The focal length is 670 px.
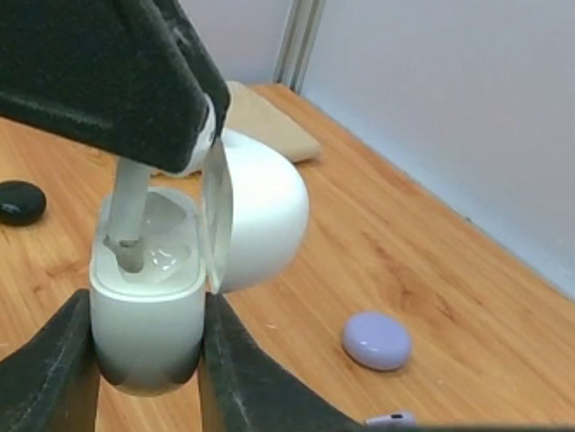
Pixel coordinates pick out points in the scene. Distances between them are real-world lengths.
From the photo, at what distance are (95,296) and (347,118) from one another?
812 millimetres

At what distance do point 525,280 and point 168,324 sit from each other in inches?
23.47

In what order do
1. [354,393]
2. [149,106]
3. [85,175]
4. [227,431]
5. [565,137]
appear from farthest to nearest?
[565,137]
[85,175]
[354,393]
[149,106]
[227,431]

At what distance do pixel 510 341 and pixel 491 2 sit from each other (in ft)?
1.136

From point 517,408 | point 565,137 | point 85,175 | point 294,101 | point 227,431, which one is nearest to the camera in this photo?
point 227,431

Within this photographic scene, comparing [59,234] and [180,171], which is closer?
[180,171]

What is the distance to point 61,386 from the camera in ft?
0.292

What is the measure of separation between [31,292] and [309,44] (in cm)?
60.1

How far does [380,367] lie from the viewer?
488 millimetres

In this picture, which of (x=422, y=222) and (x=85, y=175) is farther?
(x=422, y=222)

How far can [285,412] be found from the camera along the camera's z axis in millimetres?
83

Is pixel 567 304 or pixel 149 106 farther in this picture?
pixel 567 304

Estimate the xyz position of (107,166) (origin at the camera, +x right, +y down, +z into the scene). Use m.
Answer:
(-0.176, -0.048, 0.639)

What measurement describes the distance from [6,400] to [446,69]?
29.07 inches

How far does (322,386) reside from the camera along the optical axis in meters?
0.466

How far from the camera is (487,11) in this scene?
71.7 cm

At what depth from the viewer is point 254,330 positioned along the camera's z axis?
0.495 meters

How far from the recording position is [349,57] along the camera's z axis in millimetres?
886

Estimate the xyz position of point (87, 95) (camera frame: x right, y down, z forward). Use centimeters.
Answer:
(-3.0, -1.8, 9.8)

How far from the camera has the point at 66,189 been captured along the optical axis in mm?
588

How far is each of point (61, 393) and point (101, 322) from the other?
0.080 feet

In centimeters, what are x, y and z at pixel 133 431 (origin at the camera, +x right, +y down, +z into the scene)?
(-9.1, 12.8, 38.9)

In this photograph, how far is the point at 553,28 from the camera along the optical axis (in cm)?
66.6
